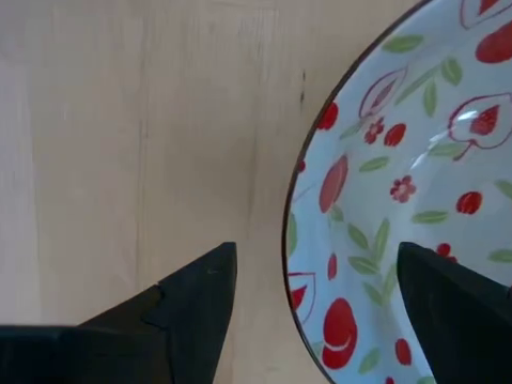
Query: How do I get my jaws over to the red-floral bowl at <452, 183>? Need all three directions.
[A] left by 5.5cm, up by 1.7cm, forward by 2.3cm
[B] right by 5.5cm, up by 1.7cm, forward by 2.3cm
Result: B
